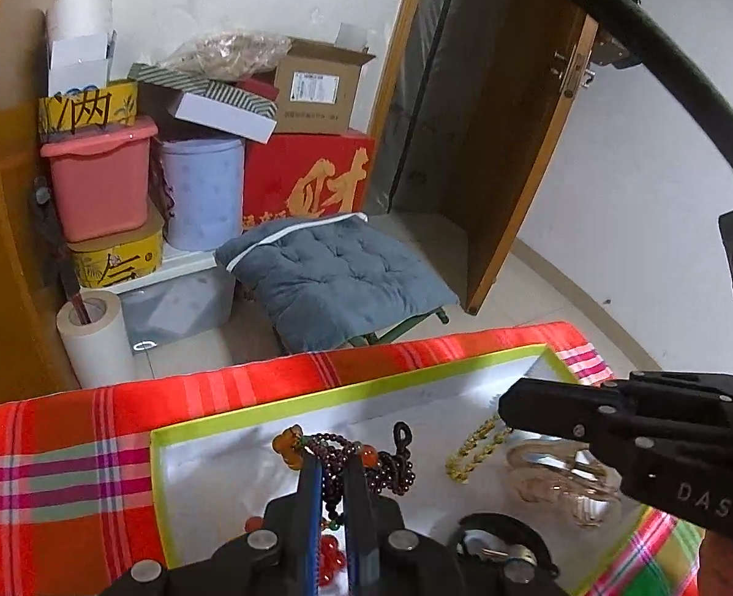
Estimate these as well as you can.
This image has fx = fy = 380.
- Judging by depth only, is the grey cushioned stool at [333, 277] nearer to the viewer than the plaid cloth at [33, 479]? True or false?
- False.
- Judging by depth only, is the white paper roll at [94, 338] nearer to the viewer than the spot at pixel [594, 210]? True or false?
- True.
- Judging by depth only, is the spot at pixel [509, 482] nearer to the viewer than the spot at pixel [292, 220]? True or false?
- True.
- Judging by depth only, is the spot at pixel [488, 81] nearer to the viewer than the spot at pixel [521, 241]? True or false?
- True.
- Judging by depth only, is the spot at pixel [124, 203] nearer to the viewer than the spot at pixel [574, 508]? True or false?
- False.
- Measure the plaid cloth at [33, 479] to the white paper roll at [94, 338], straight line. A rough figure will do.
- Around 52 centimetres.
